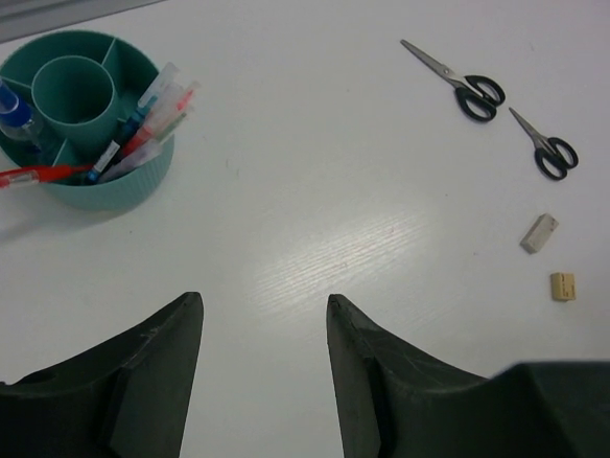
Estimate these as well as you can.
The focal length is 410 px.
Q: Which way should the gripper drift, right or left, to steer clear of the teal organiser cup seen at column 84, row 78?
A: Right
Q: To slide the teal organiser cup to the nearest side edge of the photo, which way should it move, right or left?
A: Left
